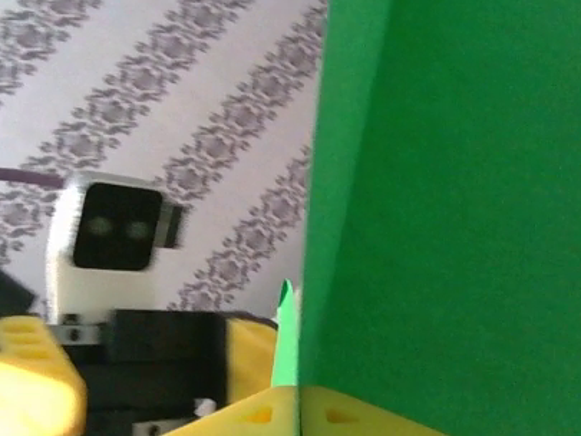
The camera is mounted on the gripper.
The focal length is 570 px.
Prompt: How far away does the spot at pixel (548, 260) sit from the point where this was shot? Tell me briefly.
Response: Roughly 3.9 inches.

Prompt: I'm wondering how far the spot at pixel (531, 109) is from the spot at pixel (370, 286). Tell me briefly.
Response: Around 1.7 inches, point to point.

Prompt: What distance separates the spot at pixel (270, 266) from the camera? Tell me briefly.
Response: Depth: 33.2 inches.

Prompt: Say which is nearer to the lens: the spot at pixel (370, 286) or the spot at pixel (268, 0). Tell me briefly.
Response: Should be the spot at pixel (370, 286).

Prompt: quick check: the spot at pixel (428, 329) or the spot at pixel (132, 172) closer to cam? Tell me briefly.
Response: Going with the spot at pixel (428, 329).

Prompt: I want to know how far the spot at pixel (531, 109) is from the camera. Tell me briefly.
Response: Depth: 3.9 inches.

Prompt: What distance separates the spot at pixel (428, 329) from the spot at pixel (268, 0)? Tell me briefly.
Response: Estimated: 30.6 inches.

